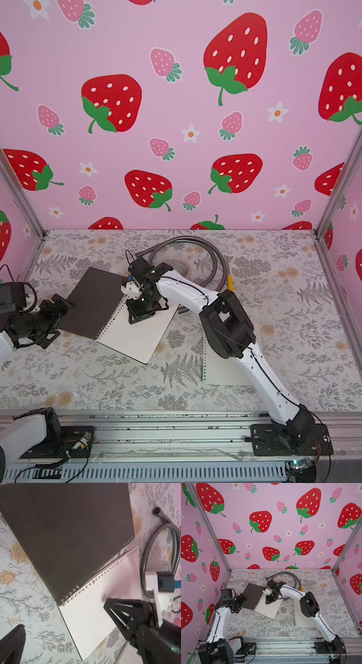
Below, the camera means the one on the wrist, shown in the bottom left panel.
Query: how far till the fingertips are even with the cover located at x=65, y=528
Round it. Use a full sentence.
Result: The forward distance from the fingertips along the gripper's axis to the cover located at x=65, y=528 is 15 cm.
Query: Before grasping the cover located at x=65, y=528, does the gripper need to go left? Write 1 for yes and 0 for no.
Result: 1
